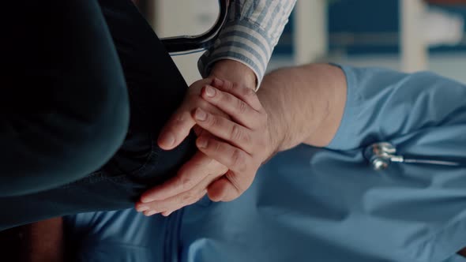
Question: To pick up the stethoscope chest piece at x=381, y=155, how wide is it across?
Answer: Looks like 3.8 cm.

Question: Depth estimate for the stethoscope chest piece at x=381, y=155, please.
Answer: 99.7 cm.

